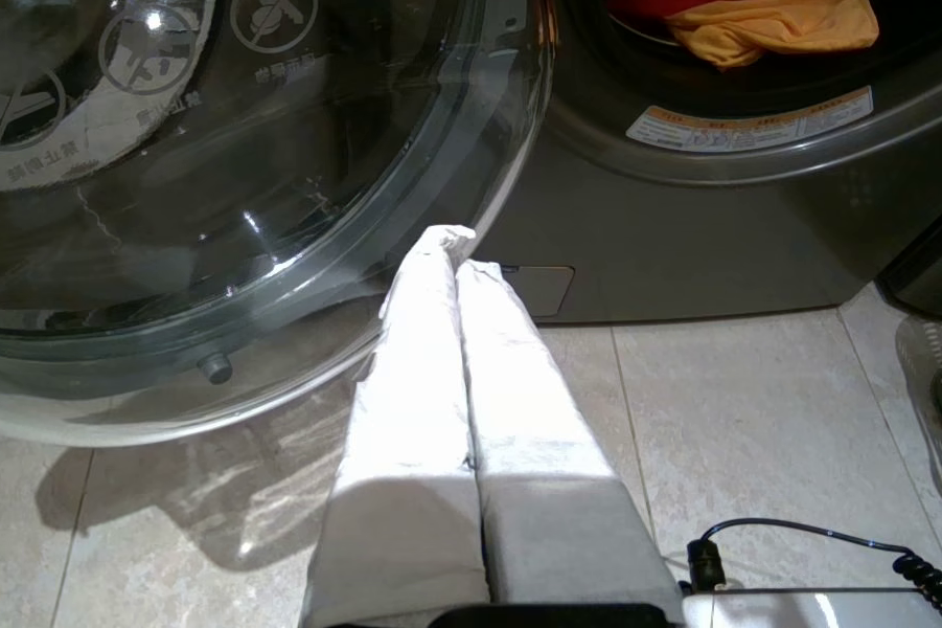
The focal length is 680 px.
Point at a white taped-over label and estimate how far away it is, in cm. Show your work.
Position in the image: (670, 130)
Edge pixels: (626, 134), (870, 113)
Size in the image = √((870 - 626)² + (134 - 113)²) = 245 px
Actual size ≈ 25.0 cm
Depth = focal length · actual size / size in the image = 680 · 25.0 / 245 = 69.4 cm
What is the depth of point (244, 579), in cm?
79.8
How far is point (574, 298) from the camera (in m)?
0.901
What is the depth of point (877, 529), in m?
0.813
